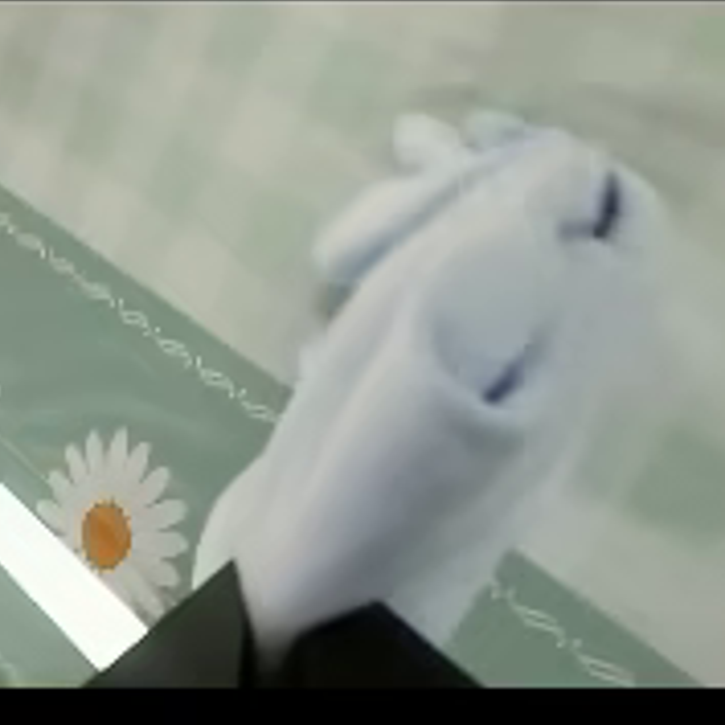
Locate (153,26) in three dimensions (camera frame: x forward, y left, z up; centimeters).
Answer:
(53.3, 11.9, 19.1)

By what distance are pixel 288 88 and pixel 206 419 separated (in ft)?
0.59

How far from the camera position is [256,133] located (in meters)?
0.50

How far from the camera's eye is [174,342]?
521mm

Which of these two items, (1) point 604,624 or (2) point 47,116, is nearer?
(1) point 604,624

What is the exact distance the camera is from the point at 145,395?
53.1 centimetres

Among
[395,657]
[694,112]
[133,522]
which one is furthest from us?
[133,522]

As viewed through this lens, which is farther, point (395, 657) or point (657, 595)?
point (657, 595)

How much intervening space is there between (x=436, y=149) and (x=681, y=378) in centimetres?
15.2

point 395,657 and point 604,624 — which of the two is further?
point 604,624

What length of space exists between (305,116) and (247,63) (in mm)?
48

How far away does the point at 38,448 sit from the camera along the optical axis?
574mm

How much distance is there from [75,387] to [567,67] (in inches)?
13.00

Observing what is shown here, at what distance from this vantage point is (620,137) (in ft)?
1.31

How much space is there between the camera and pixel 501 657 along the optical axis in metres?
0.42

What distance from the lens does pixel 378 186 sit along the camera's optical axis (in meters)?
0.46

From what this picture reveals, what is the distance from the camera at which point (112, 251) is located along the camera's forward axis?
1.795 feet

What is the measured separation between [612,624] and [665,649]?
2.1 cm

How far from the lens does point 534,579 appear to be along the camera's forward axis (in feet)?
1.35

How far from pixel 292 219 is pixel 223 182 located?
51 mm

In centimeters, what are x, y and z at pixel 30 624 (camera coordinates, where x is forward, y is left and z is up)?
(56.7, 20.7, -16.5)

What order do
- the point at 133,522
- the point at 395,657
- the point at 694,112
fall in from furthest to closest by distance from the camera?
1. the point at 133,522
2. the point at 694,112
3. the point at 395,657

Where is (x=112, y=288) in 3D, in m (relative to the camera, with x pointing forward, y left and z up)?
(0.549, 0.149, 0.044)
